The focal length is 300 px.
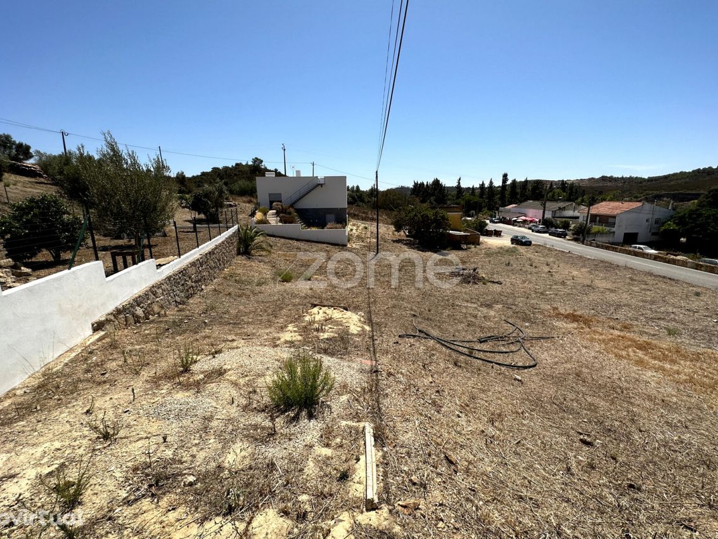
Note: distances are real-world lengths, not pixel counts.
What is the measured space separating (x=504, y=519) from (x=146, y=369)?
5.62m

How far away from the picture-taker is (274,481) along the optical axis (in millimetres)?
3301

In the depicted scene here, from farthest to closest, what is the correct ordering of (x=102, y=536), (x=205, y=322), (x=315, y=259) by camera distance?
(x=315, y=259) > (x=205, y=322) > (x=102, y=536)

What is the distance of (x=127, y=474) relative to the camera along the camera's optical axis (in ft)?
10.4

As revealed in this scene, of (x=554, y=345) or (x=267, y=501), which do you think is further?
(x=554, y=345)

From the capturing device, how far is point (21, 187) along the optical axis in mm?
25086

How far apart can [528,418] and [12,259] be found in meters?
12.6

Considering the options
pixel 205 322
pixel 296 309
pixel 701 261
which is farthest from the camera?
pixel 701 261

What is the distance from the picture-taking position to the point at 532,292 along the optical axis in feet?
48.2

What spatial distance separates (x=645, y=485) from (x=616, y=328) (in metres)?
7.98

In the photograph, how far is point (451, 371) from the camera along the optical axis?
6.53 m

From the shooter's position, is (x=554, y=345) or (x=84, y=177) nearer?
(x=554, y=345)

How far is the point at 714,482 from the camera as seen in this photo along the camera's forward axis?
388 cm

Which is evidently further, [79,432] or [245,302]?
[245,302]

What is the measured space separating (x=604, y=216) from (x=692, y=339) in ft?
156

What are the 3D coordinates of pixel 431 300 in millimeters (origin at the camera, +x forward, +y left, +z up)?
(12399, -3065, -1323)

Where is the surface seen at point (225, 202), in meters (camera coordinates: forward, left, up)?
(31.58, 13.61, 6.87)

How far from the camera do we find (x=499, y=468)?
3.89 metres

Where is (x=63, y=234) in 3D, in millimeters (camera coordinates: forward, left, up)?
(7692, 7238, 858)

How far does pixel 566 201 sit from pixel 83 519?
95897mm

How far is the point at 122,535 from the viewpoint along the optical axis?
263 centimetres

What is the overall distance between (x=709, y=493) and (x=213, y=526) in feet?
19.6

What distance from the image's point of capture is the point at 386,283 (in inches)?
594
